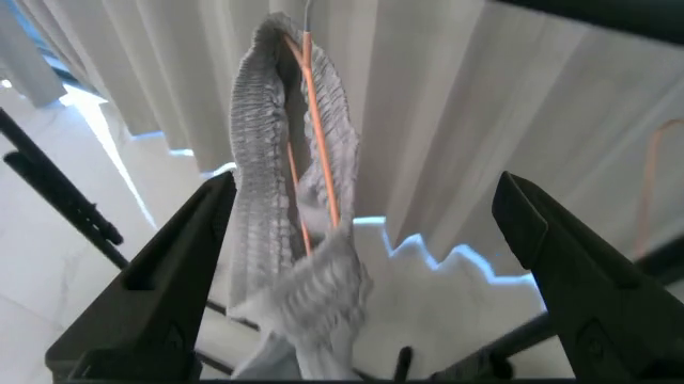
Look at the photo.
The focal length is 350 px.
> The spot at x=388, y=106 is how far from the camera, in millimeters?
885 mm
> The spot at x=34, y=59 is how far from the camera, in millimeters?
1471 mm
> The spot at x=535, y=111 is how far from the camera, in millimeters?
715 mm
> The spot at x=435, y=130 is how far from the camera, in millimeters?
855 mm
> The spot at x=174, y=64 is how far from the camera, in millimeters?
1076 mm
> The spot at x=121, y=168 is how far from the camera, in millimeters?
1421 mm
